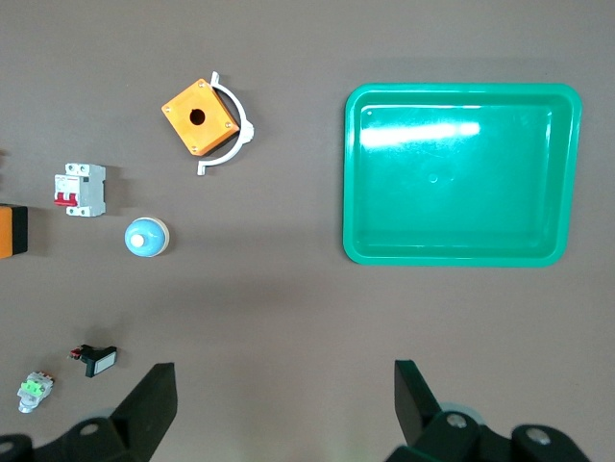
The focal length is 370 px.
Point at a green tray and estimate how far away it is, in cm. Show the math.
Location: (459, 168)
Edge pixels: (344, 173), (573, 175)
Apparent size = sqrt((573 - 344)**2 + (175 - 173)**2) = 229 px
Real size ~ 33.1 cm
Depth = focal length * real size / apparent size = 370 * 33.1 / 229 = 53.5 cm
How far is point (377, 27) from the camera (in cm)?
53.4
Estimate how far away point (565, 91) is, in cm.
51.1
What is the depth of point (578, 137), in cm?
52.3
